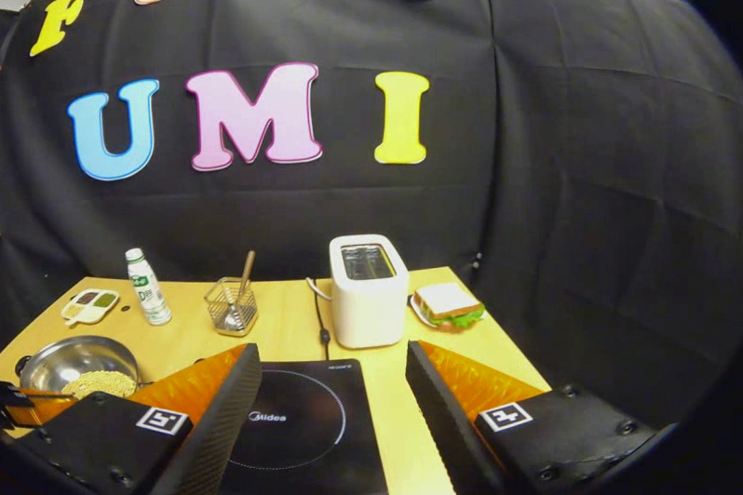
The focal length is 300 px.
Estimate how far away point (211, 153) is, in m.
0.80
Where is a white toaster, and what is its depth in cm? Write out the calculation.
Pixel: (368, 291)
Opposite edges: (331, 290), (408, 294)
Size in the image = sqrt((408 - 331)**2 + (294 - 290)**2) = 77 px
Actual size ~ 13.1 cm
Depth = focal length * actual size / size in the image = 300 * 13.1 / 77 = 51.0 cm
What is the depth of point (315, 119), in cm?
83.2
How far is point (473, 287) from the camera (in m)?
1.12
